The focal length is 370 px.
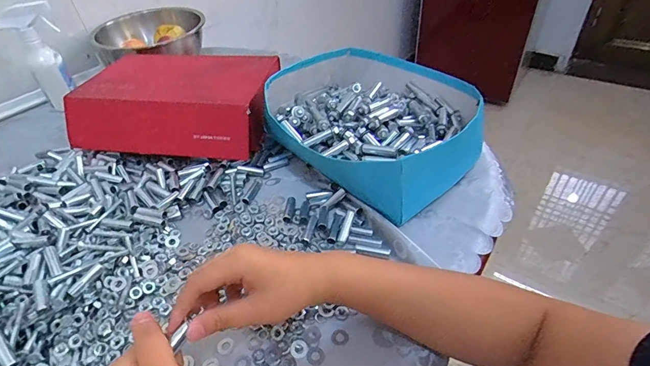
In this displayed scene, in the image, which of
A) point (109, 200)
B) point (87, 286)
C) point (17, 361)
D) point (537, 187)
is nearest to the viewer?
point (17, 361)

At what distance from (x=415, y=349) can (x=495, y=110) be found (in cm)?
195.8

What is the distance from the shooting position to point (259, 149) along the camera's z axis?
22.44 inches

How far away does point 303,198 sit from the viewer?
19.67 inches

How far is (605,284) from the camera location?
4.266 feet

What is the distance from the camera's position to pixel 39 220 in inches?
17.37

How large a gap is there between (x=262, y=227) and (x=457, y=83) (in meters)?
0.345

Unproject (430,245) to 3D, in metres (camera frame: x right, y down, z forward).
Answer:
(0.121, 0.072, 0.436)

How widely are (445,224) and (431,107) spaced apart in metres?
0.189

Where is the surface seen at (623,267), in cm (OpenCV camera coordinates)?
(108.2, 30.6, 140.1)

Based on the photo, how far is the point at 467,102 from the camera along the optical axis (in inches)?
21.06

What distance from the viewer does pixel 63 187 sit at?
1.710ft

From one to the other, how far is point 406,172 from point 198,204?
0.911ft

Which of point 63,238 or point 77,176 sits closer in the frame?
point 63,238

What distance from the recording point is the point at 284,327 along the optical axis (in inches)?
14.33

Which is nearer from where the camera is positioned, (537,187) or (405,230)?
(405,230)

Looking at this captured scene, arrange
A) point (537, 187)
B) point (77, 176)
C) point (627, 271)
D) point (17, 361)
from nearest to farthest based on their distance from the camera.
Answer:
point (17, 361) < point (77, 176) < point (627, 271) < point (537, 187)

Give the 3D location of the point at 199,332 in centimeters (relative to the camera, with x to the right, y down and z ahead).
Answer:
(-9.6, 11.4, 28.0)

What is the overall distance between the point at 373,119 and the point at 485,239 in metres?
0.197

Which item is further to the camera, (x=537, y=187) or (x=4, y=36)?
(x=537, y=187)

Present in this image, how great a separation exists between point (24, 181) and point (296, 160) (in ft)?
1.275

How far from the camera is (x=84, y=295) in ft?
1.268

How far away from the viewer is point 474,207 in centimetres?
48.1
